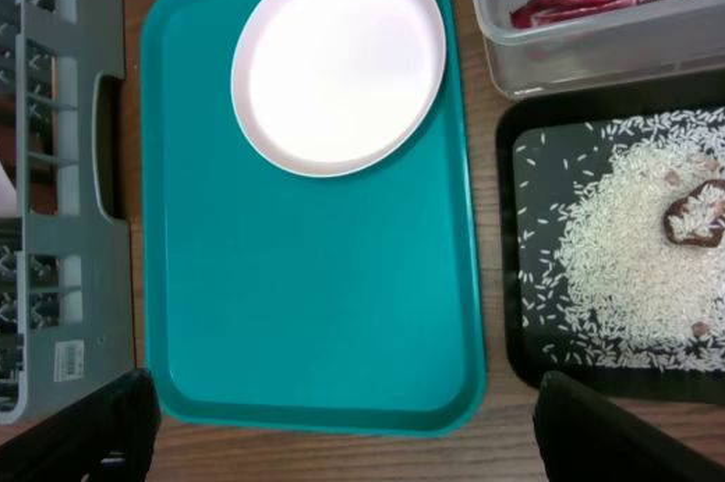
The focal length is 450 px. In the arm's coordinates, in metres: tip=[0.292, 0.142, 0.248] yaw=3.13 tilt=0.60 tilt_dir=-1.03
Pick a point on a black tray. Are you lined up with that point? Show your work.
Black tray: at (715, 89)
Where the gripper would land, going straight down: (463, 302)
Offset right in the image ≈ 0.157 m
Offset up in the image ≈ 0.138 m
Image right, in the arm's axes = (cos(yaw), sin(yaw)) = (cos(3.13), sin(3.13)) = (-1.000, 0.012)
Image up, in the arm's axes = (-sin(yaw), cos(yaw)) = (-0.012, -1.000)
Move = offset right × image right + offset up × image up = 0.157 × (-1.000, 0.012) + 0.138 × (-0.012, -1.000) = (-0.159, -0.136) m
Goal = tip + move = (0.292, 0.142) + (-0.159, -0.136) = (0.133, 0.006) m
Length of the move = √((-0.159)² + (-0.136)²) = 0.209 m
Lined up (within 0.02 m)? 0.209 ≥ 0.02, so no
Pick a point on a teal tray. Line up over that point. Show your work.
Teal tray: at (313, 309)
Where the gripper would land, going straight down: (463, 302)
Offset right in the image ≈ -0.122 m
Offset up in the image ≈ -0.010 m
Image right, in the arm's axes = (cos(yaw), sin(yaw)) = (cos(3.13), sin(3.13)) = (-1.000, 0.012)
Image up, in the arm's axes = (-sin(yaw), cos(yaw)) = (-0.012, -1.000)
Move = offset right × image right + offset up × image up = -0.122 × (-1.000, 0.012) + (-0.010) × (-0.012, -1.000) = (0.122, 0.009) m
Goal = tip + move = (0.292, 0.142) + (0.122, 0.009) = (0.414, 0.151) m
Length of the move = √(0.122² + 0.009²) = 0.122 m
Lined up already (within 0.02 m)? 0.122 ≥ 0.02, so no
